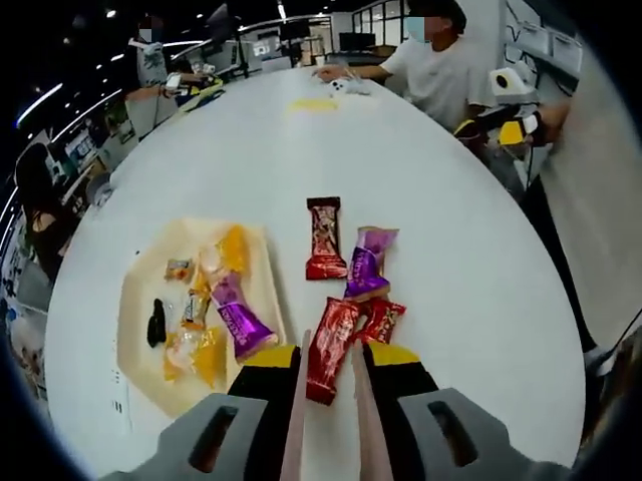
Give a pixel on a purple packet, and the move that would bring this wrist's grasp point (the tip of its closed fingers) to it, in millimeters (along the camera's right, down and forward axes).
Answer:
(366,262), offset (36, -38, 52)

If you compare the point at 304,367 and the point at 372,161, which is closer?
the point at 304,367

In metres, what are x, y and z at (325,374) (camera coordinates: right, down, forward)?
(-0.001, 0.093, 0.135)

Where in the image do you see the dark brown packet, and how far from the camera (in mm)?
(324,238), 202 mm

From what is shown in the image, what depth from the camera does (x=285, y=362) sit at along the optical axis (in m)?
0.088

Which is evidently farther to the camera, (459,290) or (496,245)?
(496,245)

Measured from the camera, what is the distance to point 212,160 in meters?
0.349

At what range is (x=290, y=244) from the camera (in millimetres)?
218

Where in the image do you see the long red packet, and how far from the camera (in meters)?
(330, 348), 0.146 meters

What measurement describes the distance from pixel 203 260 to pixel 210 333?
0.246 feet

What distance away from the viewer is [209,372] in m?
0.126

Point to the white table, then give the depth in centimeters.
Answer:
[430, 190], 25.4 centimeters

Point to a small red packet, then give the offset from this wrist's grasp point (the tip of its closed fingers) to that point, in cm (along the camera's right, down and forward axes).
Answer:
[382,318], offset (4.6, 0.5, 3.1)

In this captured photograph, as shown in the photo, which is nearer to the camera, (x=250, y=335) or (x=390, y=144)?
(x=250, y=335)

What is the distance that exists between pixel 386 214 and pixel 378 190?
42mm

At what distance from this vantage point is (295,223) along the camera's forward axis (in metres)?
0.234

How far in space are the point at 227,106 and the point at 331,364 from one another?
872mm

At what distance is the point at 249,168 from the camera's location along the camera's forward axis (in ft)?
1.018

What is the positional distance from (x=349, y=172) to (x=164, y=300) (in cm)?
28.5

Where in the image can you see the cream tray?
(134, 330)

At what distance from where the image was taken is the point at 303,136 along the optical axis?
14.18 inches

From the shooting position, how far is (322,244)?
0.199m

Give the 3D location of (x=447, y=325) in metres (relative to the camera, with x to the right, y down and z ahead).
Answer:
(0.106, 0.069, 0.156)
